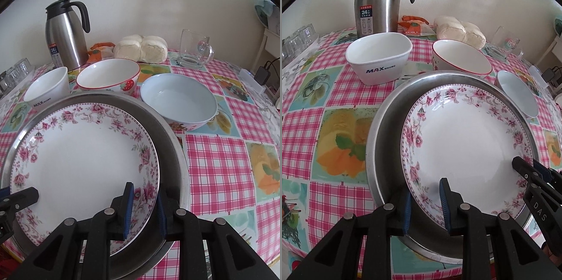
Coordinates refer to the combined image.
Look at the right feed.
3D distance between the spot at pixel (x=429, y=214) and the wide steel tray at (x=382, y=137) (cm) ... 7.5
camera range to the wide steel tray at (x=382, y=137) (cm) ... 11.1
more distant of the spot at pixel (x=367, y=129) / the spot at pixel (x=394, y=180) ... spot at pixel (x=367, y=129)
depth reading for the spot at pixel (x=478, y=50) (cm) ... 20.4
depth at the spot at pixel (x=330, y=82) (cm) ... 20.0
distance from the spot at pixel (x=330, y=82) to the spot at pixel (x=468, y=138) (cm) ... 27.1
the spot at pixel (x=468, y=138) depth (from camera) (cm) ... 15.3
